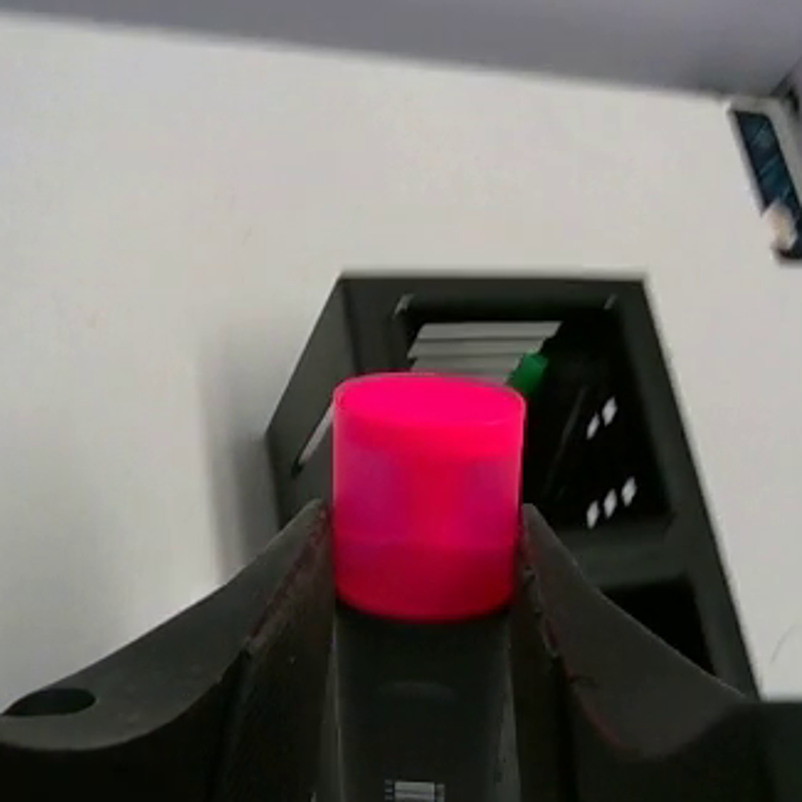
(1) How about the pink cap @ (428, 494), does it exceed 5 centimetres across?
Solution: No
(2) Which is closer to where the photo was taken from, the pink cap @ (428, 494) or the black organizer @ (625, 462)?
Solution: Going with the pink cap.
